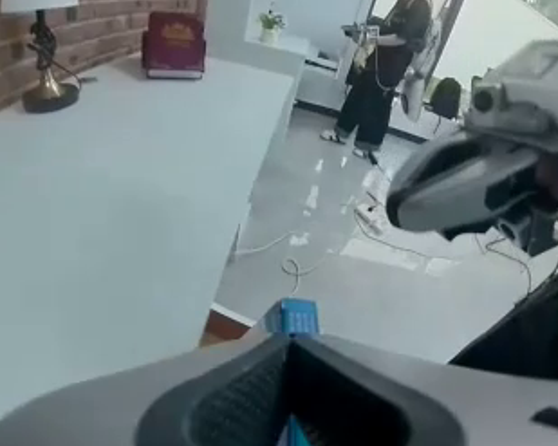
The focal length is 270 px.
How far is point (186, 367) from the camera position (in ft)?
0.263

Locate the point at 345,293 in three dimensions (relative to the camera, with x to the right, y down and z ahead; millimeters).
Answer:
(302, 324, 1205)

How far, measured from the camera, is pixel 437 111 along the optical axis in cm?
255.5

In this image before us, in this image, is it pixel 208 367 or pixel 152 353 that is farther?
pixel 152 353

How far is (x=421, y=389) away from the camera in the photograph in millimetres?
64

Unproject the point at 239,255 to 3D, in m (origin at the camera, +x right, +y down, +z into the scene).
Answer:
(-0.179, 0.148, 1.221)

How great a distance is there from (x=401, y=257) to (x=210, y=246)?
1.361 meters

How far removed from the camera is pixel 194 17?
2.204 feet

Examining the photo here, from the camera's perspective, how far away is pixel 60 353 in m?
0.201

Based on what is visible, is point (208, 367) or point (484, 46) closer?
point (208, 367)

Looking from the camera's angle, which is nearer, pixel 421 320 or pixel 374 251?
pixel 421 320

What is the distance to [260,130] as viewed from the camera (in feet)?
1.892

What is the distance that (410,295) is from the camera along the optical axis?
1267mm

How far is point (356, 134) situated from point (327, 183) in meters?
0.670

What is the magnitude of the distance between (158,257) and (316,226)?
1212 millimetres

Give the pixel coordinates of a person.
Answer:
[380,67]

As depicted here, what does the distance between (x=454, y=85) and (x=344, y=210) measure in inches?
87.14

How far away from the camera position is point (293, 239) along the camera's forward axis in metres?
1.362
